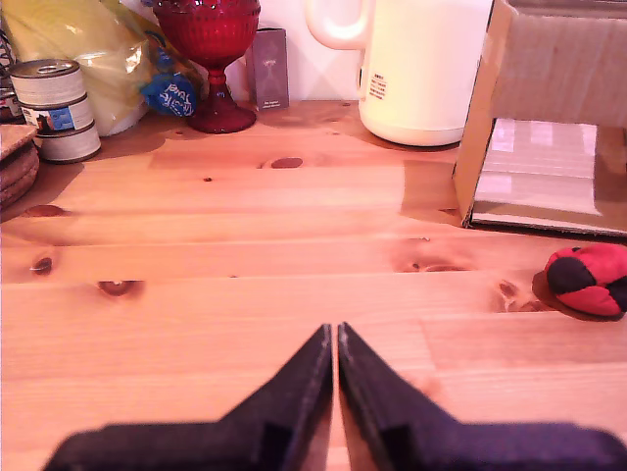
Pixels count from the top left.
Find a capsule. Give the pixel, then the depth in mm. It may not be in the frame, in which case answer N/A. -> N/A
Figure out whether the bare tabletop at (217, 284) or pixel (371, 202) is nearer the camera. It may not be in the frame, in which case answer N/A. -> the bare tabletop at (217, 284)
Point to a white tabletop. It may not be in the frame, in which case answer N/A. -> N/A
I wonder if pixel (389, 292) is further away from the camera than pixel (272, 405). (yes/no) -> yes
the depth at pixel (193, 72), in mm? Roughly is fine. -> 594 mm
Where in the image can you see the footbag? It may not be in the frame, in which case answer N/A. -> (588, 279)
